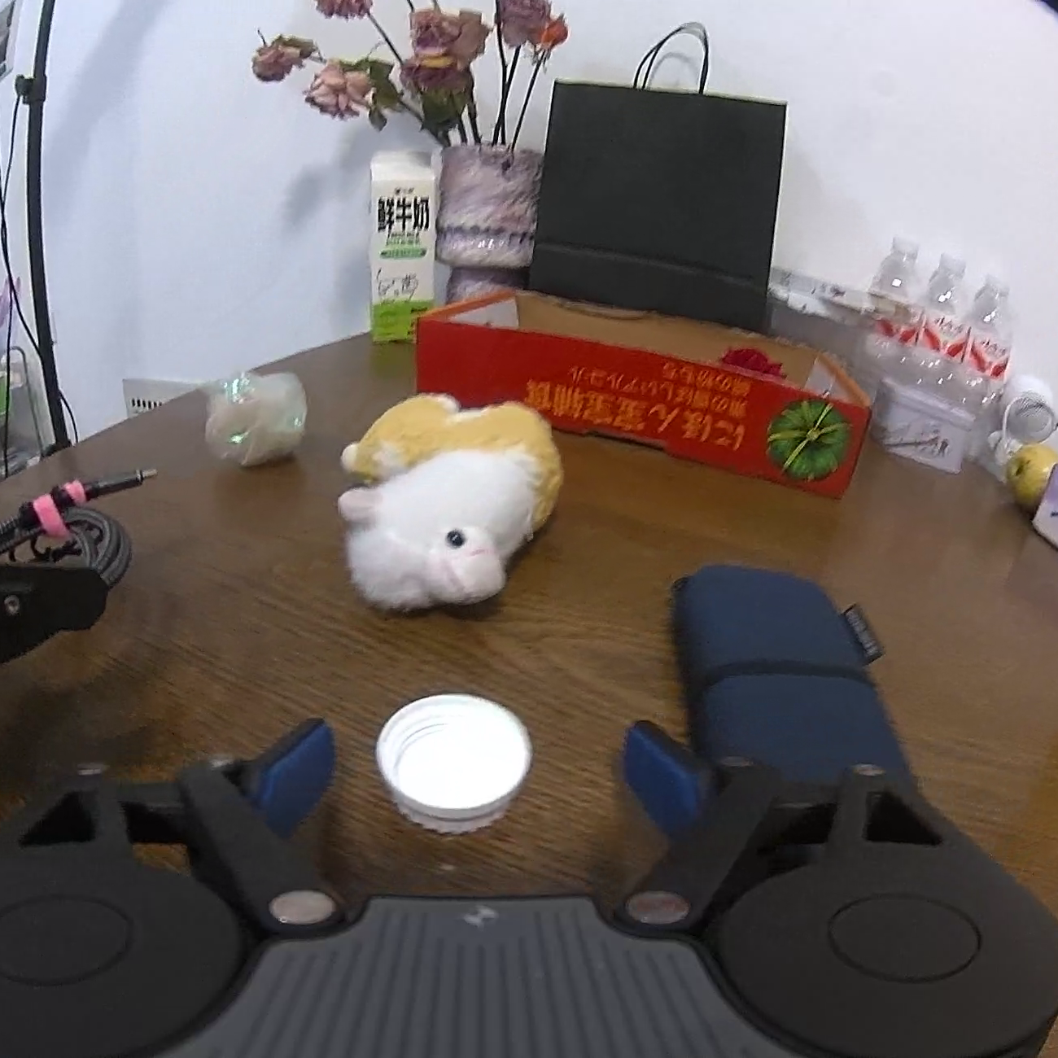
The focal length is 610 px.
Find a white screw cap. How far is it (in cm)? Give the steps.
Position in the image: (452, 757)
Opposite edges: (377, 763), (531, 763)
Span in the image = 531 - 377 = 154 px
Actual span ≈ 4.2 cm
Depth = focal length × actual span / span in the image = 610 × 4.2 / 154 = 16.6 cm
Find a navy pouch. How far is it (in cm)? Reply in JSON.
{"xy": [782, 675], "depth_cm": 17.3}
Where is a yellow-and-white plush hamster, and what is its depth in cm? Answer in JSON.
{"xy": [456, 505], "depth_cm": 22.1}
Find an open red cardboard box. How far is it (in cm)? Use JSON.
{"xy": [635, 400], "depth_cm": 38.7}
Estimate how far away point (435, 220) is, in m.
0.592
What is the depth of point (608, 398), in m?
0.392
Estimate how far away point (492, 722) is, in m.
0.169
